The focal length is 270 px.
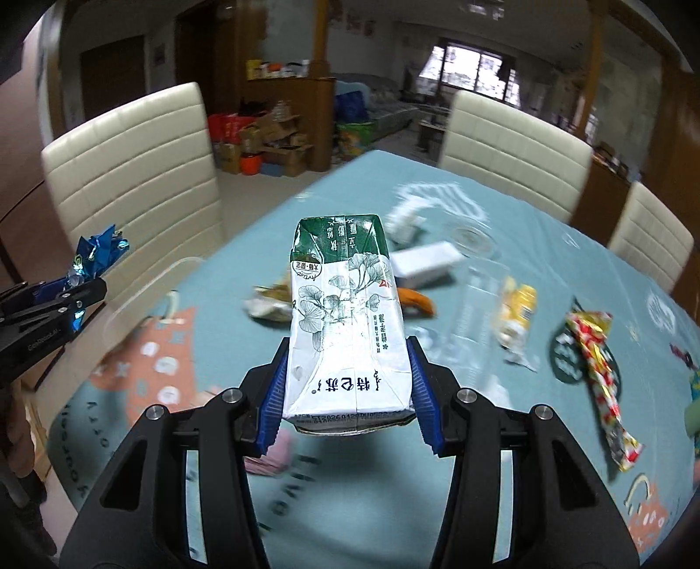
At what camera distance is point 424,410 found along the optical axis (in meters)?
0.080

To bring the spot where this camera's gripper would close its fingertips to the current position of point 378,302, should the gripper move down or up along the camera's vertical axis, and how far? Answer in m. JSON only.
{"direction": "up", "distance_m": 0.027}

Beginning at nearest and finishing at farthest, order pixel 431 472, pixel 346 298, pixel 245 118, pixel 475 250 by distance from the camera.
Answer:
1. pixel 346 298
2. pixel 431 472
3. pixel 475 250
4. pixel 245 118

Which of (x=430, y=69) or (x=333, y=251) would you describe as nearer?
(x=333, y=251)

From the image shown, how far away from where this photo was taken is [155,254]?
20.10 inches

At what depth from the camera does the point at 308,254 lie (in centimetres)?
13.3

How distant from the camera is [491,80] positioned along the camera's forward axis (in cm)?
366.7

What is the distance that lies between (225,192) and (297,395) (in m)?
2.211

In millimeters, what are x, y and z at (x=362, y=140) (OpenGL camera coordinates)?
(118, 1360, -2361)

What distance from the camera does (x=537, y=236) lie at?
39.0cm

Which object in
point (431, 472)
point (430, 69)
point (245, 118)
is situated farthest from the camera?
point (430, 69)

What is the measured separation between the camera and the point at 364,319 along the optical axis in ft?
0.374

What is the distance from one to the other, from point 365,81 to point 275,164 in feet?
8.875

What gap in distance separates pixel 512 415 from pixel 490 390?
0.494 ft

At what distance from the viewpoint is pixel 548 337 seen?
0.239 m

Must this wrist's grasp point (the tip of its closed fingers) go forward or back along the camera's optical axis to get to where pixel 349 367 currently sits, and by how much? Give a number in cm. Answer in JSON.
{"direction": "back", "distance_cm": 2.9}

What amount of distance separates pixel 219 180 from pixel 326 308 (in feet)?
8.028

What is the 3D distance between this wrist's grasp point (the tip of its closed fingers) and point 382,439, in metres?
0.087

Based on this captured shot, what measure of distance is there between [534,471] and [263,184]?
89.78 inches

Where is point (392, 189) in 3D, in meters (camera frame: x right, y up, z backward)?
(0.073, 0.156, -0.436)

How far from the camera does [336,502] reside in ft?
0.434

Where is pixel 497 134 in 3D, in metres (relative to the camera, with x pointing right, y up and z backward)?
(0.363, 0.362, -0.520)

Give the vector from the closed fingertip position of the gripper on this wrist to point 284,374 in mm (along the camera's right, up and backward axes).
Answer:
(-26, 1, 34)

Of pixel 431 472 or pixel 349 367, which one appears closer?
pixel 349 367

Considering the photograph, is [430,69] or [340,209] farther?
[430,69]

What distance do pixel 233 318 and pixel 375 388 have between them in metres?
0.178

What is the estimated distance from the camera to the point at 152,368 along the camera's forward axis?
0.180 m
